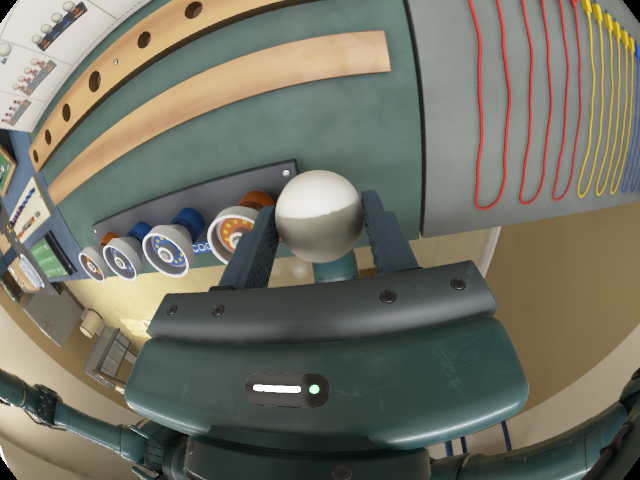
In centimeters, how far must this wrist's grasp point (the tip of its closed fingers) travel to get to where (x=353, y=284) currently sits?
9.3

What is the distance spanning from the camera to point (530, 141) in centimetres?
18.3

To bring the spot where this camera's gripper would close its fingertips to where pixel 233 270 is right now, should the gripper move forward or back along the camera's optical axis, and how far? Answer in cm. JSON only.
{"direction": "back", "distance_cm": 5.2}

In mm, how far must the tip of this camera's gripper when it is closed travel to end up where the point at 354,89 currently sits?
124

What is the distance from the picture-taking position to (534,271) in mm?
808

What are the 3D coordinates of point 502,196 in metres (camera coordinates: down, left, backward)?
(-0.056, -0.234, -0.231)

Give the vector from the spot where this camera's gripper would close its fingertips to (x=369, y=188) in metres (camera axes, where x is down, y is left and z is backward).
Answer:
(-0.035, -0.052, -0.086)

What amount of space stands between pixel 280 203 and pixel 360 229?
4.9cm

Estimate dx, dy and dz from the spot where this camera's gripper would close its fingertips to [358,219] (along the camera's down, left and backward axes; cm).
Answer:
(0.7, -2.2, 2.2)

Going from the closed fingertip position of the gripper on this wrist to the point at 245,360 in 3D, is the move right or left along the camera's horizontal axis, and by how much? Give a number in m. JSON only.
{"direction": "left", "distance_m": 0.018}

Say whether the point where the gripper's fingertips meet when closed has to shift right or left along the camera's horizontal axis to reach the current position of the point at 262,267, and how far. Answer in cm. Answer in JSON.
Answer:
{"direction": "left", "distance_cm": 2.8}

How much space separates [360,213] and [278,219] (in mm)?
47

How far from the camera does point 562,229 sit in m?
0.595

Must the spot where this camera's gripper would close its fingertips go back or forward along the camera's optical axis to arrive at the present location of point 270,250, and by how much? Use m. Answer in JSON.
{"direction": "back", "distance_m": 0.021}

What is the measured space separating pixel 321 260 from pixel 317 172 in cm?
5.2

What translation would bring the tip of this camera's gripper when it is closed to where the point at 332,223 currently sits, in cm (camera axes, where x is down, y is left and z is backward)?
(1.1, -0.7, 3.2)

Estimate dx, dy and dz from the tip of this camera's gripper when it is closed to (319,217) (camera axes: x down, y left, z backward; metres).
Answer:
(0.008, 0.000, 0.033)

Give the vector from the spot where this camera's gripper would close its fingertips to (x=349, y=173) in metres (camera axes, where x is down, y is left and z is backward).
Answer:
(-0.048, -0.030, -0.077)

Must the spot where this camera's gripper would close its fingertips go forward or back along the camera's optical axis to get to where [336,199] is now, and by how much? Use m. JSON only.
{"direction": "back", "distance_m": 0.031}

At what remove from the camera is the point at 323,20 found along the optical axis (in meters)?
0.138
